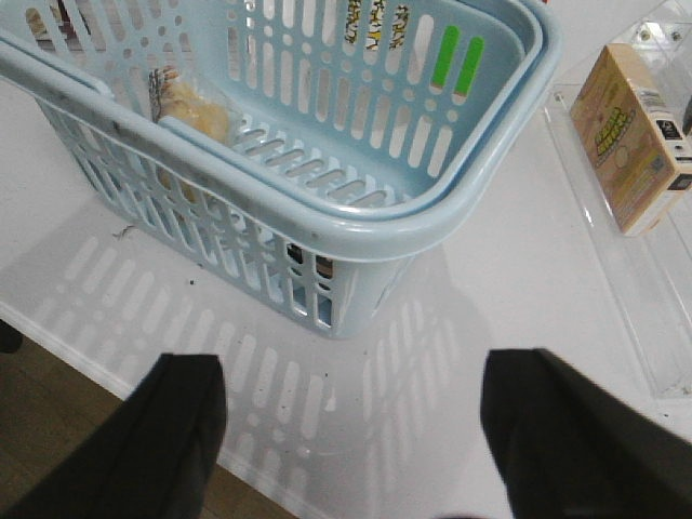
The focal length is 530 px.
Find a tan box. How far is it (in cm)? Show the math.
Pixel: (638, 150)
Edges: (589, 158), (671, 113)
Size in pixels = √((671 - 589)² + (158 - 113)²) = 94 px
Real size ≈ 8.2 cm
Distance from the camera = focal length · real size / size in pixels = 530 · 8.2 / 94 = 46.2 cm
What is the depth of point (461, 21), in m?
0.350
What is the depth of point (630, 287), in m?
0.438
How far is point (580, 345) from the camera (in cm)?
40.6
